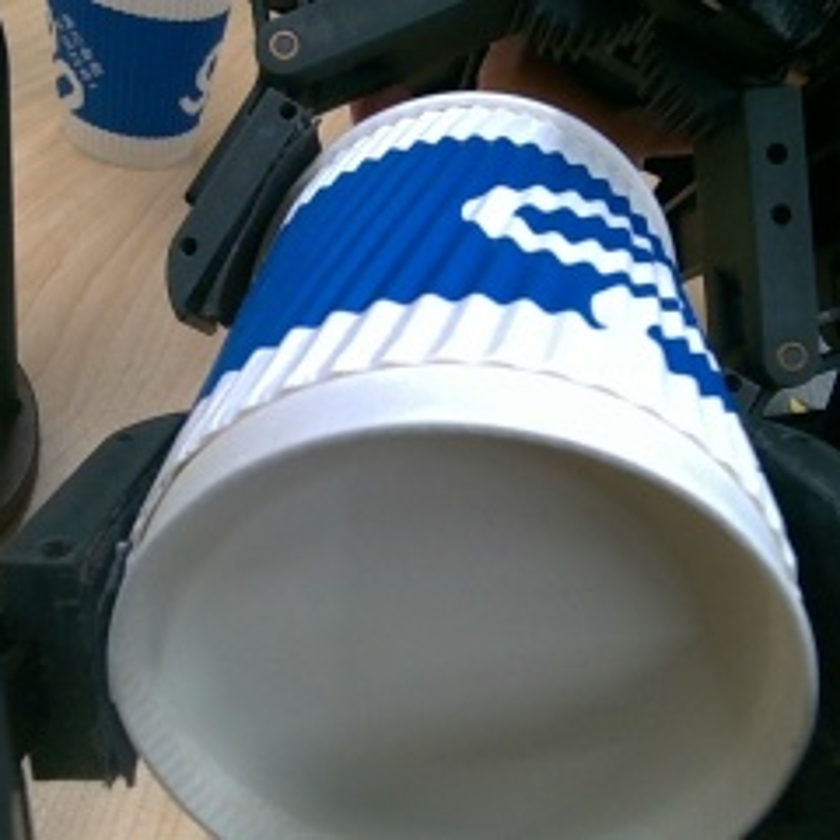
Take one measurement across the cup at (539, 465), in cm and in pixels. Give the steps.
True size ≈ 5.0 cm
Edges: (166, 465), (757, 465)
Size in pixels = 757 − 166 = 591 px
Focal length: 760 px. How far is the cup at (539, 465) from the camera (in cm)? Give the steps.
Distance = focal length × true size ÷ size in pixels = 760 × 5.0 ÷ 591 = 6.4 cm
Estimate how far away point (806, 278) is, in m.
0.12
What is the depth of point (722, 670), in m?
0.07
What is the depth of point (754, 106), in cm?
11.9
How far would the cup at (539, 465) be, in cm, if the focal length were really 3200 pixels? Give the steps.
Distance = focal length × true size ÷ size in pixels = 3200 × 5.0 ÷ 591 = 27.1 cm
